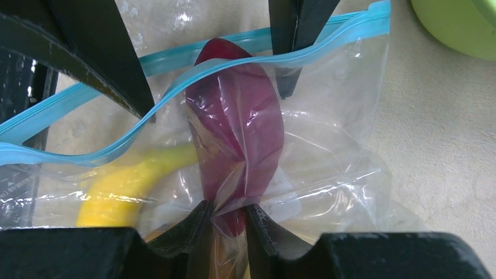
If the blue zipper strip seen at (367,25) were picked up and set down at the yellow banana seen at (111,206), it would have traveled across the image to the left.
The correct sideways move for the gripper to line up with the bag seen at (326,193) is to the right.
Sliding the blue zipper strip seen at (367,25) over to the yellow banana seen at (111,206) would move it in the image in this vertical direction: down.
